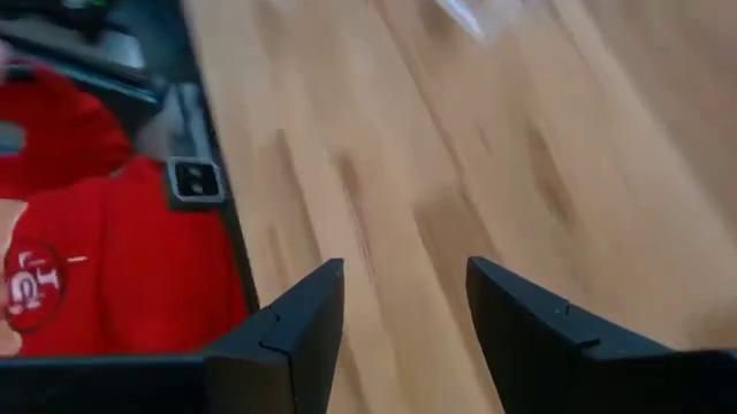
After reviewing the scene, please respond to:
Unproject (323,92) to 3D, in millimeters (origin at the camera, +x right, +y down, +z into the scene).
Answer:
(-41, -88, 288)

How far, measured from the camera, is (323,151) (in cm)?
28.8

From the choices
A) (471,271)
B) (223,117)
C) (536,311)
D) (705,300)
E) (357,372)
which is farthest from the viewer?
(223,117)

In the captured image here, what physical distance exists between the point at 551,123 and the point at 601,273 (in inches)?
2.98

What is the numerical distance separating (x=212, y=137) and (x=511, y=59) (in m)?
0.313

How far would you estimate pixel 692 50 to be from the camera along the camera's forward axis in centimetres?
15.1

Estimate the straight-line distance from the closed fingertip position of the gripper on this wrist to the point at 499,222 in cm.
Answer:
10.9

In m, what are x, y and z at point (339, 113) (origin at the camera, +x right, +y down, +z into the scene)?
(-0.028, -0.069, 0.277)

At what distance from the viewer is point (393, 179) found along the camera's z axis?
0.246m

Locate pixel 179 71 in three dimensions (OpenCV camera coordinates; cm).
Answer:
(-24.2, -16.5, 45.4)

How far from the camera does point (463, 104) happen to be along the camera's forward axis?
215mm

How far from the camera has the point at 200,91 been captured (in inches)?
16.19

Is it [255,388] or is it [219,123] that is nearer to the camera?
[255,388]

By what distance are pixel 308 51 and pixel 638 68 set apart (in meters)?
0.228

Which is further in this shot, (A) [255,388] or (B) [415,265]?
(B) [415,265]

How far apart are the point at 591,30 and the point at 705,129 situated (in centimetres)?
6.6

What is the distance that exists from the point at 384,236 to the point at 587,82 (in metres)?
0.145

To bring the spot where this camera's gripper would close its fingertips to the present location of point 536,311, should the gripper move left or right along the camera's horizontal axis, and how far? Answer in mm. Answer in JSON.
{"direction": "right", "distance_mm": 20}

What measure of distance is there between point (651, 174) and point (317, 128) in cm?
21.7

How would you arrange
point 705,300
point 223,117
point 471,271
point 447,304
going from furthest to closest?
point 223,117 > point 447,304 > point 705,300 > point 471,271

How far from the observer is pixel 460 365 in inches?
8.53

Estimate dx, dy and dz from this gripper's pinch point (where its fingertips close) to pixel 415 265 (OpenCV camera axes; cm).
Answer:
(1.4, 1.8, 12.5)

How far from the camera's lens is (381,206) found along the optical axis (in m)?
0.251

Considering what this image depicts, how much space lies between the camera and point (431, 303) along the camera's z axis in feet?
0.748

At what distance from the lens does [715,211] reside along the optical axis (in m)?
0.148

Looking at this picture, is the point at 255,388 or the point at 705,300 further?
the point at 705,300

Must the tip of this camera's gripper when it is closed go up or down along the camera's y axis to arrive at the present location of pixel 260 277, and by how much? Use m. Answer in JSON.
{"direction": "down", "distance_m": 0.045}
